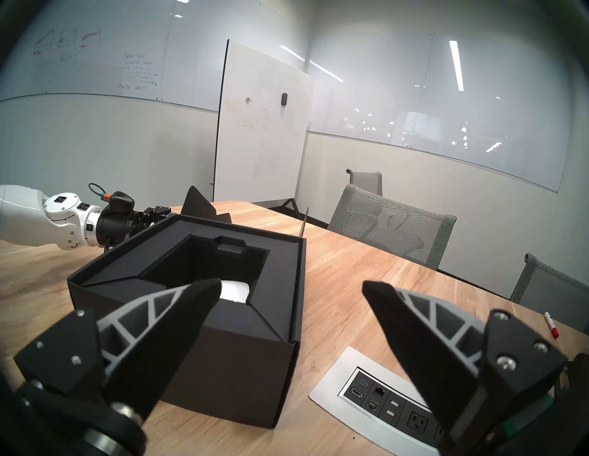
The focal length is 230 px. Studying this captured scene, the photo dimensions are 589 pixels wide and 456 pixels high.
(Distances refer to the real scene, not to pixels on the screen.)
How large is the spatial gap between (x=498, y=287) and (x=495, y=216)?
69.0 centimetres

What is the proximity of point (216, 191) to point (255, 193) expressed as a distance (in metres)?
0.492

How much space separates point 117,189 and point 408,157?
2687 mm

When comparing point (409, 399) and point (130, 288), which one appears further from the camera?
point (409, 399)

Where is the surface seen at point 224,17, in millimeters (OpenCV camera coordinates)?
(-610, -1876, 1738)

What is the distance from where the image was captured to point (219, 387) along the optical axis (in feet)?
0.631

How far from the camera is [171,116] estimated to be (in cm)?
177.6

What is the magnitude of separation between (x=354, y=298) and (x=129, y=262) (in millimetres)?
431

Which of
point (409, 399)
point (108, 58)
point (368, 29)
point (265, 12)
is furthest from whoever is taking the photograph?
point (368, 29)

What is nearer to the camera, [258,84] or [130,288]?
[130,288]

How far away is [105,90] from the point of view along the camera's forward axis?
1.332 m

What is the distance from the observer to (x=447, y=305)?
7.2 cm

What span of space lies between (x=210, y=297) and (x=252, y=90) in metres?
2.261

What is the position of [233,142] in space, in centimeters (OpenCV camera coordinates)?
(-52.7, -73.1, 202.3)

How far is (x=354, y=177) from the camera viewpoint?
1.594 metres

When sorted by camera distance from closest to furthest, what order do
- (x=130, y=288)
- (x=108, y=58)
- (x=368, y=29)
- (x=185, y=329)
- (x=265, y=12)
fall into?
(x=185, y=329), (x=130, y=288), (x=108, y=58), (x=265, y=12), (x=368, y=29)

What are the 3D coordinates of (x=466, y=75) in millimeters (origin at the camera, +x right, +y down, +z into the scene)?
(1634, -1352, 1696)

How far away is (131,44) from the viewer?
1.318 metres

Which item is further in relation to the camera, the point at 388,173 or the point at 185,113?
the point at 388,173

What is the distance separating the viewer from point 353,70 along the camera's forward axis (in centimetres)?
238.6

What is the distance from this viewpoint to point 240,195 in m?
2.295

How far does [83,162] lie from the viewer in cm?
138.2

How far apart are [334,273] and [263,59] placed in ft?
7.019
